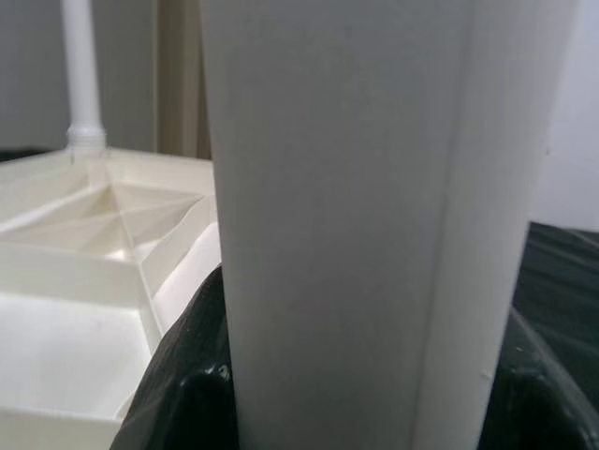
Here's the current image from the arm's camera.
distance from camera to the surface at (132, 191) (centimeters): 41.2
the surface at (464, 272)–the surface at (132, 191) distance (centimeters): 41.4
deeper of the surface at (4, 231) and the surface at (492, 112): surface at (4, 231)
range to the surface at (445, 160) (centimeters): 4.9
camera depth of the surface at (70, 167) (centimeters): 44.8
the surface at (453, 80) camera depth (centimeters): 4.6
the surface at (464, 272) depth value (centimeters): 5.5
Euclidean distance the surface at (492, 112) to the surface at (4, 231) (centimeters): 34.8
